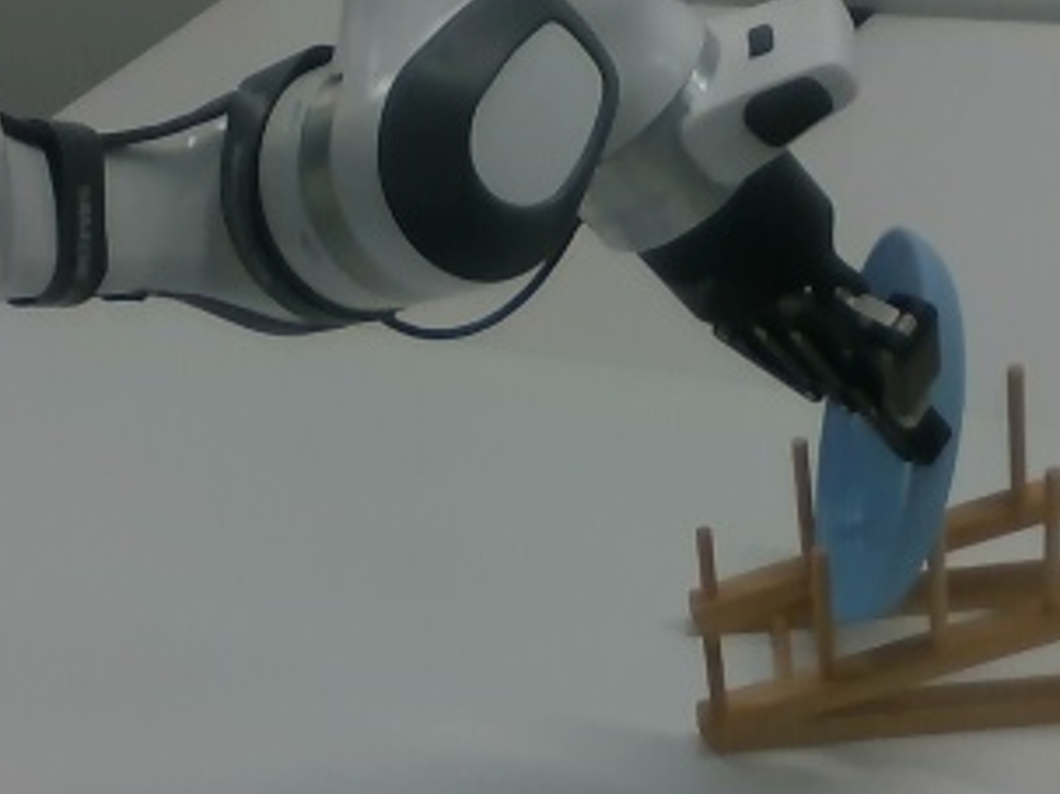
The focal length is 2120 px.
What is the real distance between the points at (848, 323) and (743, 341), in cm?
8.6
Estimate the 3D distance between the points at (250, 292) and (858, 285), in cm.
24.8
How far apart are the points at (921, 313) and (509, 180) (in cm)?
21.0
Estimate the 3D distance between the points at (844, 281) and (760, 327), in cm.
5.0
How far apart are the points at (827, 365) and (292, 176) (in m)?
0.258
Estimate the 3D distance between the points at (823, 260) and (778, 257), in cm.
2.2
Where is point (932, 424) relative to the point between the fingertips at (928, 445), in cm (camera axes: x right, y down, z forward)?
-0.3, -0.9, -2.3
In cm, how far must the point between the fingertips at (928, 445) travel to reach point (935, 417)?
2.5
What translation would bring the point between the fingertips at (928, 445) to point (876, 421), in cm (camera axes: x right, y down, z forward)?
-2.6, -1.1, -1.3
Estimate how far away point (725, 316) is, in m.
0.866
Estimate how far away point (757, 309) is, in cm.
85.9
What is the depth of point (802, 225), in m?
0.851
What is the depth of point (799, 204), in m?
0.850
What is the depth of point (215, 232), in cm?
79.9
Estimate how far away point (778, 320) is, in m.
0.901
